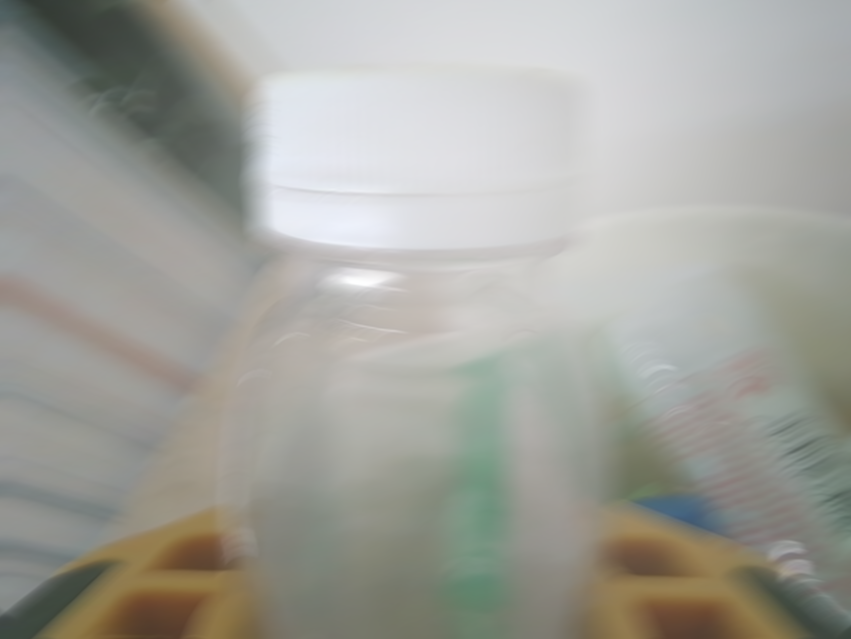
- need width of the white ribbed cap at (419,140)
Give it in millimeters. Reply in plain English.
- To fit around the white ribbed cap at (419,140), the fingers should spread 20 millimeters.
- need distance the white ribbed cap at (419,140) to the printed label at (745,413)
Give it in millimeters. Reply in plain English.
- The direct distance between the white ribbed cap at (419,140) and the printed label at (745,413) works out to 154 millimeters.
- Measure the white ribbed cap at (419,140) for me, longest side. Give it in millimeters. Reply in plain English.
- Along its longest axis, the white ribbed cap at (419,140) measures 43 millimeters.
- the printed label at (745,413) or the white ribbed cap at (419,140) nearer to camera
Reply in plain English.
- Of the printed label at (745,413) and the white ribbed cap at (419,140), the lower depth value goes to the white ribbed cap.
